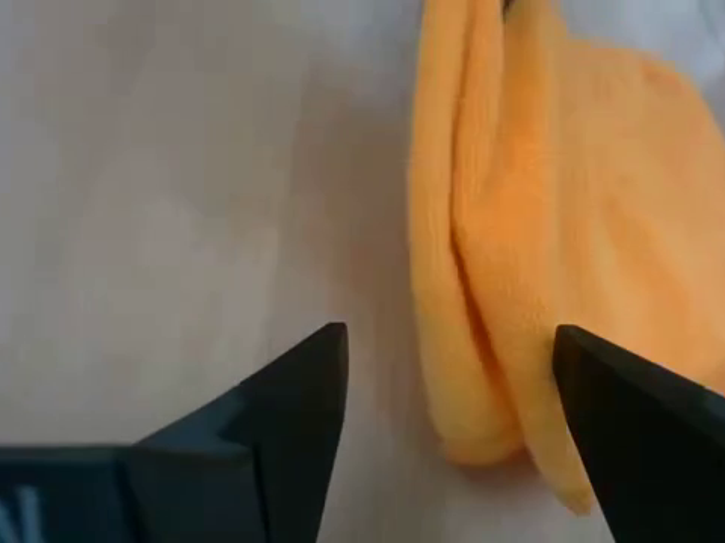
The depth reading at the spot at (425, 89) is 5 in.
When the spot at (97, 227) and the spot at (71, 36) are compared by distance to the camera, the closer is the spot at (97, 227).
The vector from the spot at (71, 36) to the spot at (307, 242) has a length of 3 in.
